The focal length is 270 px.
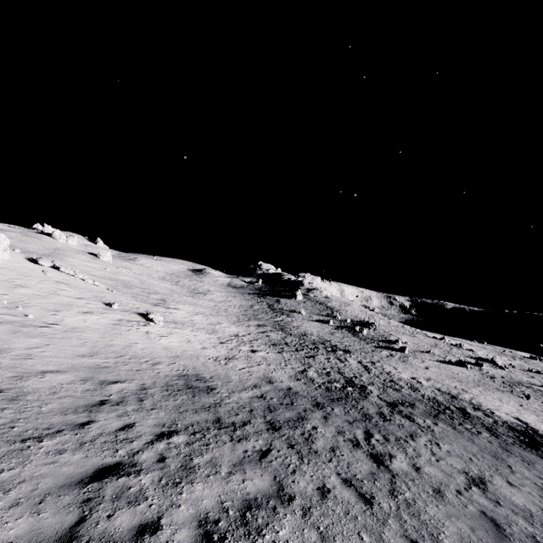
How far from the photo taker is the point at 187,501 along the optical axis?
548 cm

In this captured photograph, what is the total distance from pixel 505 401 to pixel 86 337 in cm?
3217

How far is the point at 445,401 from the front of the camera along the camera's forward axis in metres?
19.6

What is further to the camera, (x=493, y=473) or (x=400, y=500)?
(x=493, y=473)

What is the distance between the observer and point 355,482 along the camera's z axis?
24.3 ft

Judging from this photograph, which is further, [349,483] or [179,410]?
[179,410]

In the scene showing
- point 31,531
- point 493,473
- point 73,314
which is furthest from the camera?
point 73,314

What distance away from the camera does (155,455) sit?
273 inches

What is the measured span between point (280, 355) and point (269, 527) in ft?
66.8

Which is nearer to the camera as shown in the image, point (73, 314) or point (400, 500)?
point (400, 500)

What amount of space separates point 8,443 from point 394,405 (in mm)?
17485

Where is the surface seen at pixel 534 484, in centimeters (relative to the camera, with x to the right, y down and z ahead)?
(886, 717, 916)

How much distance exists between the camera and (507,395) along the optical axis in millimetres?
25156

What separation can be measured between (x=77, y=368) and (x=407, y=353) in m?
40.9

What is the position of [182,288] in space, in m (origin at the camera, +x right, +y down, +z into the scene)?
(-22.15, 4.13, 67.81)

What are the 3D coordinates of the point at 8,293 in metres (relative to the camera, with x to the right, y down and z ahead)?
(-17.21, 1.42, 17.80)

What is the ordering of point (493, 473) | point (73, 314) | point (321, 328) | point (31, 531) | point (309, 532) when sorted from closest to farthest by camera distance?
point (31, 531), point (309, 532), point (493, 473), point (73, 314), point (321, 328)

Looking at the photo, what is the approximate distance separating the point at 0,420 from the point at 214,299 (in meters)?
58.4

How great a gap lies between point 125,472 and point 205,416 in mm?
4268

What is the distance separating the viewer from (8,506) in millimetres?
4555

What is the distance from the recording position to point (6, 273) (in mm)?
20047

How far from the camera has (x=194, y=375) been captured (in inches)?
601

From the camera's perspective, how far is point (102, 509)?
4895mm
